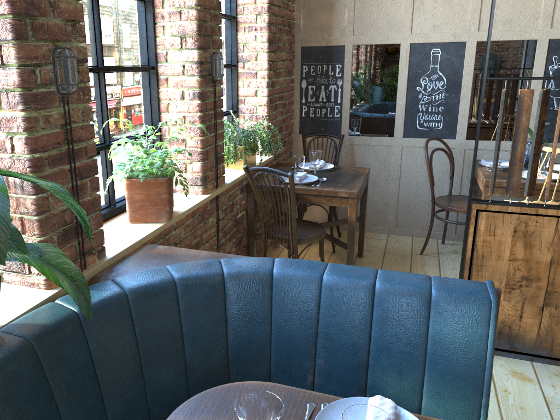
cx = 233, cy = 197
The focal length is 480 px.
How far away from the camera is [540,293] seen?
2.40 m

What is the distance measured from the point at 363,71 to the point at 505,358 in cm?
249

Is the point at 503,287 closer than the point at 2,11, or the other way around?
the point at 2,11

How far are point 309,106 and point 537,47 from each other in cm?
177

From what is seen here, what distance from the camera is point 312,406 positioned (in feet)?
4.03

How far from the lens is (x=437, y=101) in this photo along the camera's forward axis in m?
3.94

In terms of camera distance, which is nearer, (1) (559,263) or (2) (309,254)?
(1) (559,263)

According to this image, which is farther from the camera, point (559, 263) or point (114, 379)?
point (559, 263)

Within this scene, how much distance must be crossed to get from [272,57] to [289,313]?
2.44 meters

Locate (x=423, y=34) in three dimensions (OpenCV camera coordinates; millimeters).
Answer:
(1503, -1299, 3845)

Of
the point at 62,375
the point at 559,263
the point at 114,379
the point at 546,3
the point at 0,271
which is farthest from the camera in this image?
the point at 546,3

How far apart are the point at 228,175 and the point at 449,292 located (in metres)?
1.80

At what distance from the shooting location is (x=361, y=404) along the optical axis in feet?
3.13

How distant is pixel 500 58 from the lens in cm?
371

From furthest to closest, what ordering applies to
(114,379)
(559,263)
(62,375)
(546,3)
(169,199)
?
1. (546,3)
2. (559,263)
3. (169,199)
4. (114,379)
5. (62,375)

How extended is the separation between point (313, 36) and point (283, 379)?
3246 mm

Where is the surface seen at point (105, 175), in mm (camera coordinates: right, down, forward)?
(-605, -105, 2260)

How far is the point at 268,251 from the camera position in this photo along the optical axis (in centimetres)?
394

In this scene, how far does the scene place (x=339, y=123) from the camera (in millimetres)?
4261

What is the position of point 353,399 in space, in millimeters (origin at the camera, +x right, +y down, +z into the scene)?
(304, 512, 1223)

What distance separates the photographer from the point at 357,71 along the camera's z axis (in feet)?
13.4

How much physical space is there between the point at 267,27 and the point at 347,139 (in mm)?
1310

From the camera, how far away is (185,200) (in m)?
2.54
